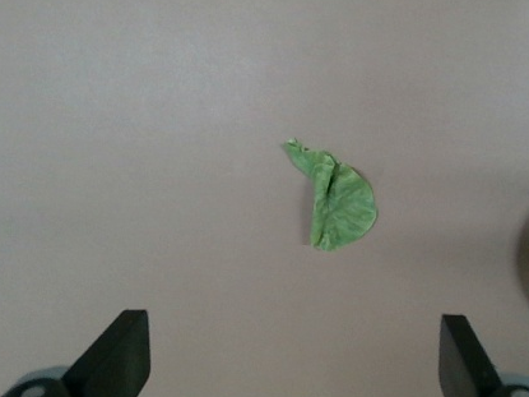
which way to nudge the arm for the wrinkled green lettuce leaf, left or right
=> right
Give me the depth of the wrinkled green lettuce leaf.
=> approx. 61.0 cm
